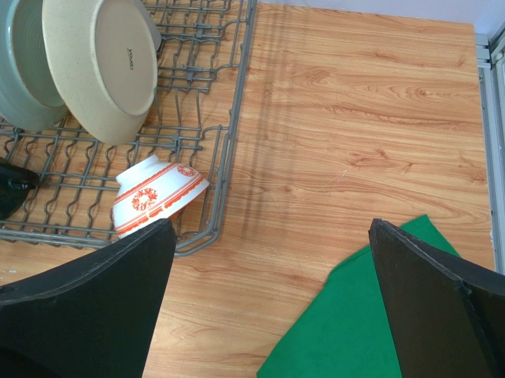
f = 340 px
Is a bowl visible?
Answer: yes
